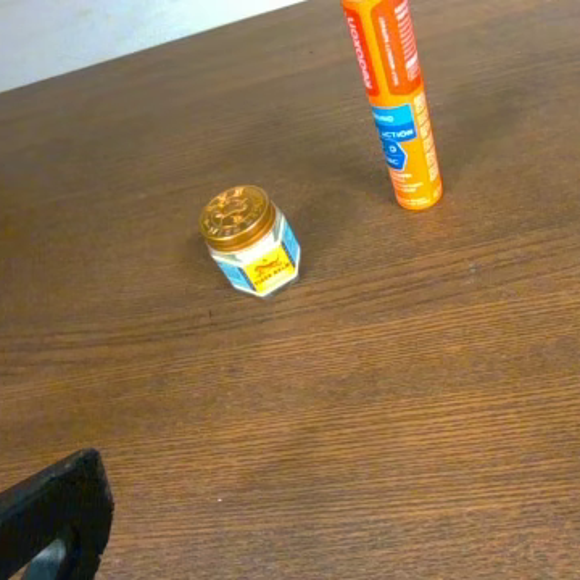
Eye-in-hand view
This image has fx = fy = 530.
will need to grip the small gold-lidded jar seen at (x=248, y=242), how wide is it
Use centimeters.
4.3
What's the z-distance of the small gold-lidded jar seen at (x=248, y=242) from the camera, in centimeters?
26.3
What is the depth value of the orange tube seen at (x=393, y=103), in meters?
0.253
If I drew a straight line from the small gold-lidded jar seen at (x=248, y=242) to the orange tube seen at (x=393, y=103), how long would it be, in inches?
3.9
